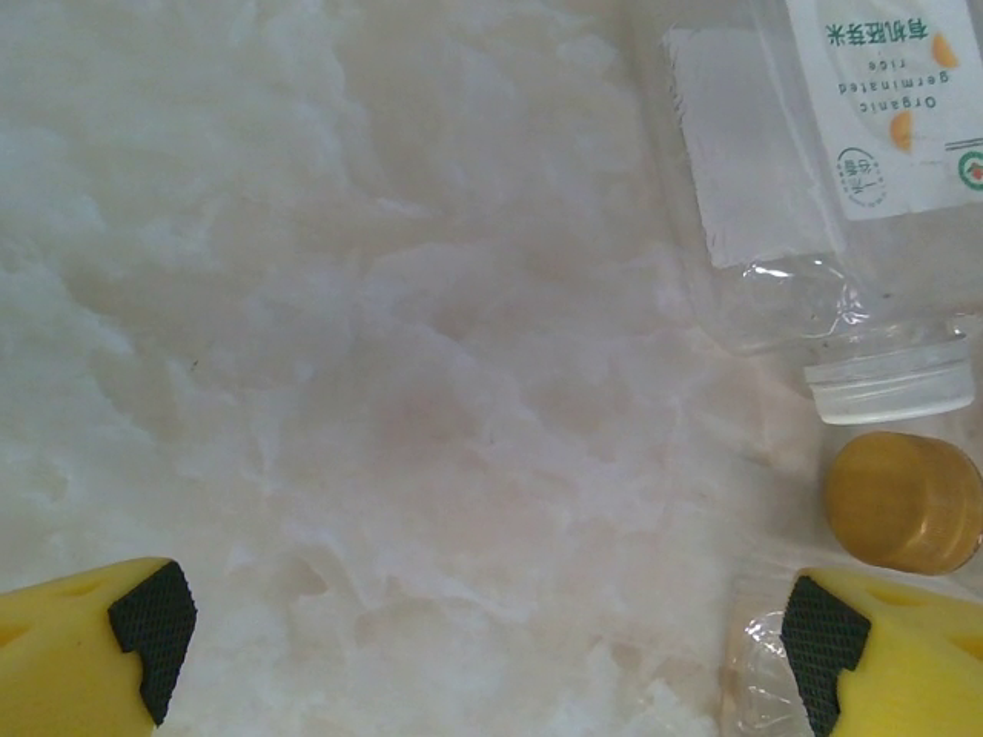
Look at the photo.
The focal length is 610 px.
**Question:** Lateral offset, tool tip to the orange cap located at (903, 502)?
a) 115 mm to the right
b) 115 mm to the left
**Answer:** a

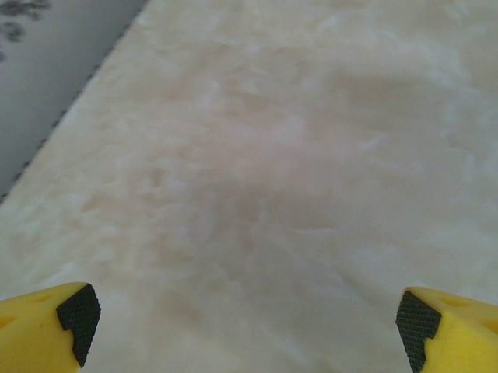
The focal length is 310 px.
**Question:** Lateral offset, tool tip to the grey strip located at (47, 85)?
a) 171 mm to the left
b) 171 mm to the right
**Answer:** a

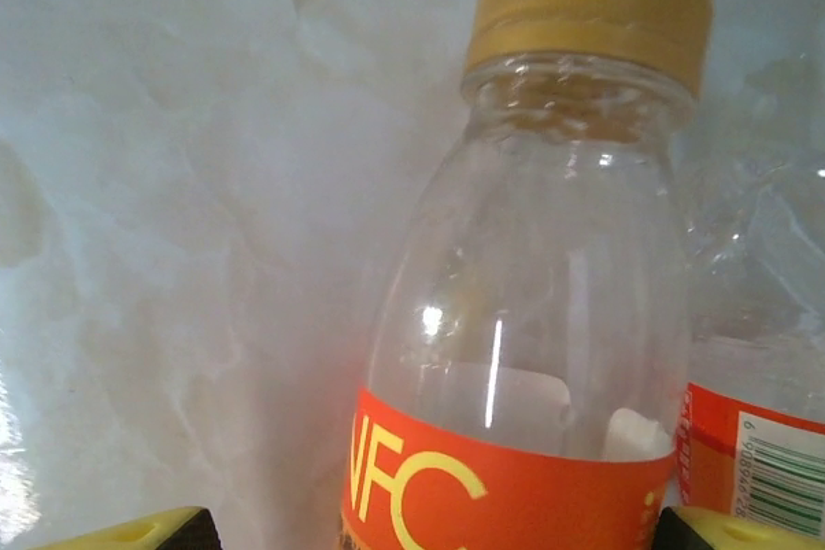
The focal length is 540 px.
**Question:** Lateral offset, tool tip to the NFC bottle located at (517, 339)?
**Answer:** 11 mm to the right

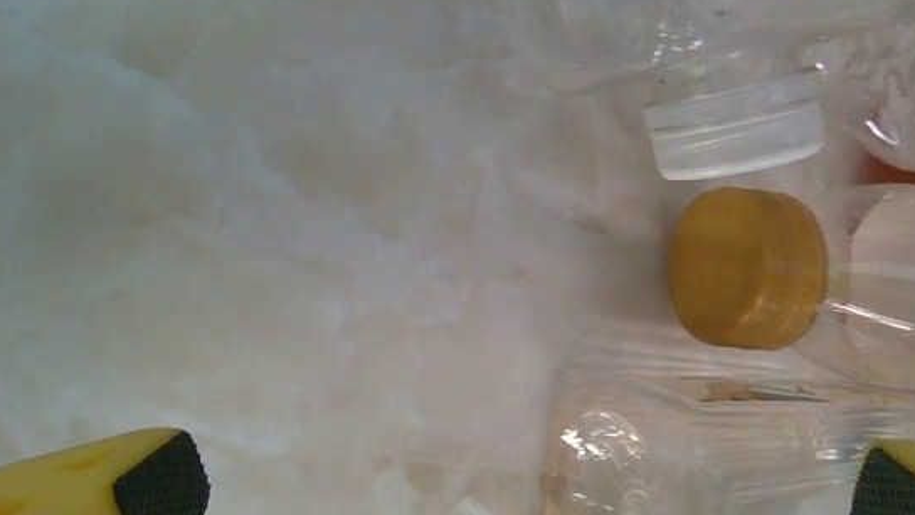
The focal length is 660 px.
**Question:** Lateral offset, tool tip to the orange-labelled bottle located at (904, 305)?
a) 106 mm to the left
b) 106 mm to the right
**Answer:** b

